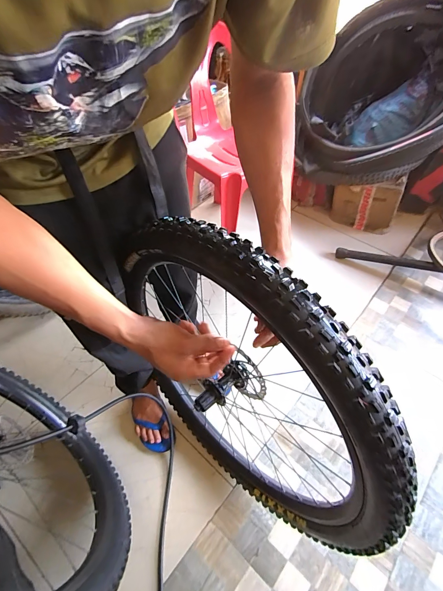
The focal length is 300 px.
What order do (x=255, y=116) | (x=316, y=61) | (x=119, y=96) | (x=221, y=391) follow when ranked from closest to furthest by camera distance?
1. (x=119, y=96)
2. (x=316, y=61)
3. (x=255, y=116)
4. (x=221, y=391)

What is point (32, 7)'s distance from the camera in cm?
17.0

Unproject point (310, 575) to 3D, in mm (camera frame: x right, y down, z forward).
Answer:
(216, 677, 729)

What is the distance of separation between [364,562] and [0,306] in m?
1.341

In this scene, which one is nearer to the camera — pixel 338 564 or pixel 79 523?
pixel 338 564

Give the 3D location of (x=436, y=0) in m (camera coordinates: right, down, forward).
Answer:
(0.811, -1.114, 1.121)

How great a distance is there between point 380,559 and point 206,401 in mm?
608

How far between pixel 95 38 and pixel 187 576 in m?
1.004

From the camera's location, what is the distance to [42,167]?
43.6 cm

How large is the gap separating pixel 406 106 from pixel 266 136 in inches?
49.23

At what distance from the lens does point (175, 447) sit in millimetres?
894

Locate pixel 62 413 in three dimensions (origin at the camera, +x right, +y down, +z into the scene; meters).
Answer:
(-0.483, 0.358, 0.914)

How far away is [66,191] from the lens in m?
0.470

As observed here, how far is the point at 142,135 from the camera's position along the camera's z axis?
47.5cm

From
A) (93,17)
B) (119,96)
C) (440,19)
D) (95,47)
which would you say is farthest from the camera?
(440,19)

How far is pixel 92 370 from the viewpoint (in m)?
1.066

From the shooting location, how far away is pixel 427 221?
147.8 cm

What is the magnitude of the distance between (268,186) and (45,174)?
0.327 metres

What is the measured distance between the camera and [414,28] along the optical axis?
1.217 metres

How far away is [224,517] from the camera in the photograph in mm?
801

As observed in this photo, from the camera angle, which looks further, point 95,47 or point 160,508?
point 160,508

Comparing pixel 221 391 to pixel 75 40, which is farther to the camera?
pixel 221 391

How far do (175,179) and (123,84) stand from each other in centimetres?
31.7
